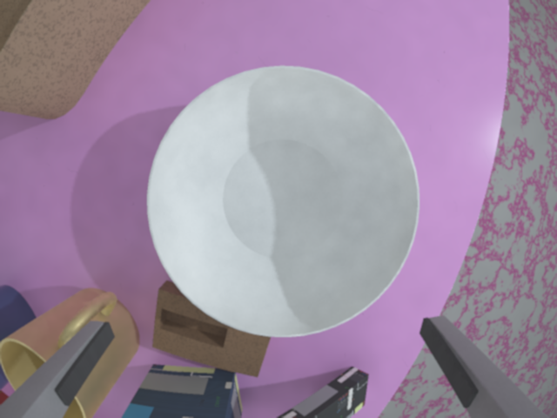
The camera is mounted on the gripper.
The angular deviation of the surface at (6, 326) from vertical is 3°.
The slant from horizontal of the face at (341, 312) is 84°.
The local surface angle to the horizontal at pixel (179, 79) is 0°.
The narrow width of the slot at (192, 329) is 0.020 m.
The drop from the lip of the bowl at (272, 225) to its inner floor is 0.051 m.
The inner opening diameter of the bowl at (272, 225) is 0.163 m.
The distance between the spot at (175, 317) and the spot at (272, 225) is 0.117 m.
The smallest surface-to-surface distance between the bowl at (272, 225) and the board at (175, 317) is 0.015 m.
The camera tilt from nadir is 7°.
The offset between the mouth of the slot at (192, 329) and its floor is 0.016 m.
